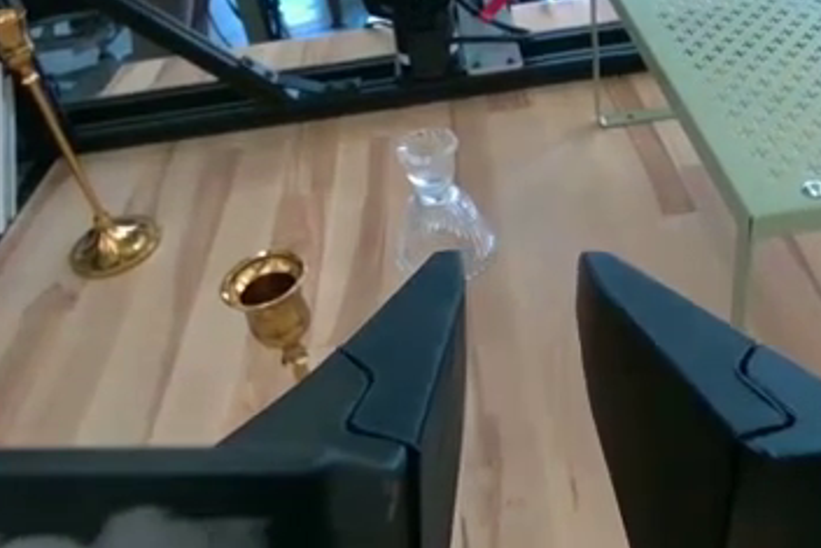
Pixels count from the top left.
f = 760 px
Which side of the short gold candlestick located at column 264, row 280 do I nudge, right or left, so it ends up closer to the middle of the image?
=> left
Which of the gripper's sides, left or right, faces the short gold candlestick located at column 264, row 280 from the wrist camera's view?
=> left
